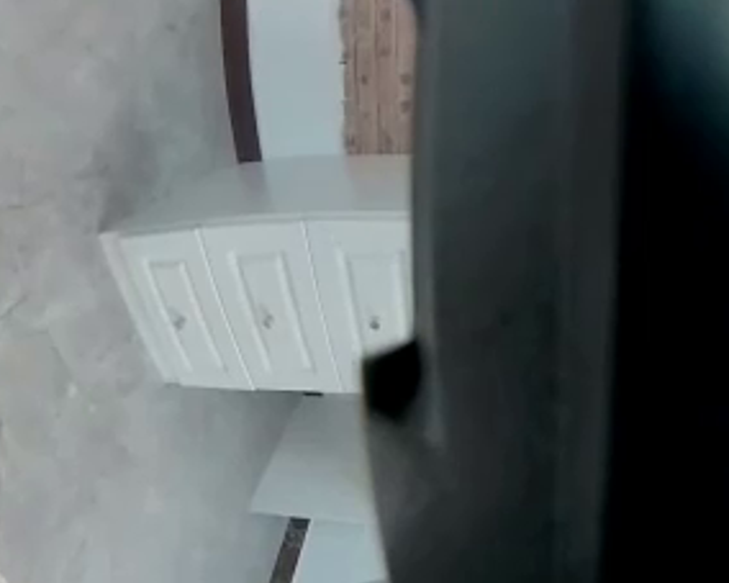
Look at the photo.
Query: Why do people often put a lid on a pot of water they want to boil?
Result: A lid keeps the heat in, so the water boils faster.
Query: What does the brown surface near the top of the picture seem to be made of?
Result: Wood, or something wood-look
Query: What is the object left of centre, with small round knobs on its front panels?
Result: It looks like a white cabinet or set of drawers.
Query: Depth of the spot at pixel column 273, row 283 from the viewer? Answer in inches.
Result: 31.2 inches
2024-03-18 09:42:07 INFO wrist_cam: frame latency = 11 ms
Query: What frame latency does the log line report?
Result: The log line reports a frame latency of 11 ms.
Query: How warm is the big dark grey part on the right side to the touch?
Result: Can't tell from a photo
